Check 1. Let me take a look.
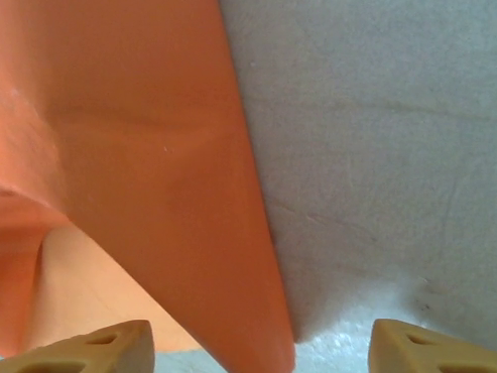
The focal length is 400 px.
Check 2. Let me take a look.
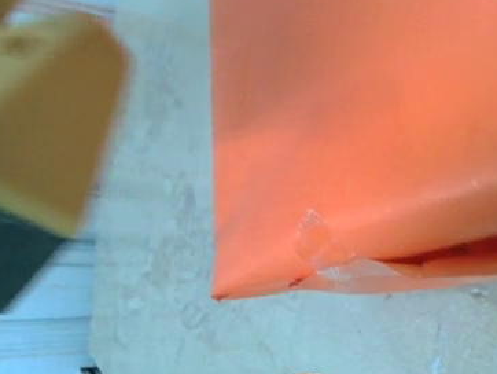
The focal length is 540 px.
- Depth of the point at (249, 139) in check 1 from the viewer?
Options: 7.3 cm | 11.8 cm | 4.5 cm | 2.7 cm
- 11.8 cm
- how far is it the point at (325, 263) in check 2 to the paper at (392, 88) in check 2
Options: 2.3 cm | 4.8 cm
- 4.8 cm
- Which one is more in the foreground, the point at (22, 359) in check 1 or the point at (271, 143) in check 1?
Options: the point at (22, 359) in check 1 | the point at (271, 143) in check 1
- the point at (22, 359) in check 1
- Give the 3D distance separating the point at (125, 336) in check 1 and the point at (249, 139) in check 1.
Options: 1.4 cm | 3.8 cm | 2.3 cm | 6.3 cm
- 6.3 cm
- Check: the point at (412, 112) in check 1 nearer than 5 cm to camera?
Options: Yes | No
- No
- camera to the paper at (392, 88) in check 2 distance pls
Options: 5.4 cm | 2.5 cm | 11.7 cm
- 11.7 cm
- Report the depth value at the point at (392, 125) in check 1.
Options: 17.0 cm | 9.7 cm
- 9.7 cm
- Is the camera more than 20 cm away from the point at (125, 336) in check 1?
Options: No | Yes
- No
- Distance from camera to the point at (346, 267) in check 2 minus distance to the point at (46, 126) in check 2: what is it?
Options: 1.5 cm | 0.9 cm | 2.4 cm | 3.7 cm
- 3.7 cm
